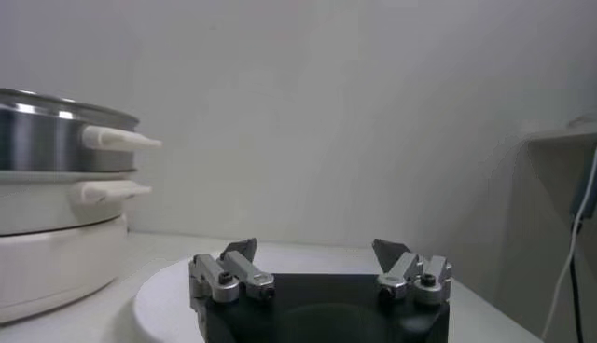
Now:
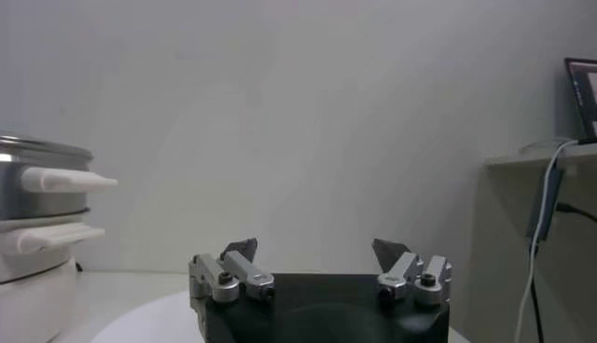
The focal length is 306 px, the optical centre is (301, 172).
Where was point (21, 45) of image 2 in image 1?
[71, 18]
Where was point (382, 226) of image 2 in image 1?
[413, 201]
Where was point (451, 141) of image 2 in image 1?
[490, 115]
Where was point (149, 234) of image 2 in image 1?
[187, 200]
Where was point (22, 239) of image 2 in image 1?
[85, 189]
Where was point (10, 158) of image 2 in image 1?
[71, 116]
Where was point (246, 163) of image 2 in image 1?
[279, 134]
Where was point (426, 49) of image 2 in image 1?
[469, 17]
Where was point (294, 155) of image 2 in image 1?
[326, 126]
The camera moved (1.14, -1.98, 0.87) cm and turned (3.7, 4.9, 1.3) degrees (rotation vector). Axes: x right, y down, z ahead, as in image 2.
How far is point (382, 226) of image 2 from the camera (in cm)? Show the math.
Same point in image 1: (413, 201)
Lens distortion: small
Corrected for the turn = (413, 201) rotated by (-3.7, -4.9, -1.3) degrees = (386, 218)
Parallax in y = 218 - 226 = -8 px, too small to triangulate
Depth by eye ~ 70.8 cm
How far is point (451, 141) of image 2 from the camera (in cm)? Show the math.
Same point in image 1: (490, 115)
Lens distortion: small
Corrected for the turn = (490, 115) rotated by (-3.7, -4.9, -1.3) degrees = (453, 134)
Parallax in y = 134 - 141 = -7 px, too small to triangulate
Depth by eye ~ 73.0 cm
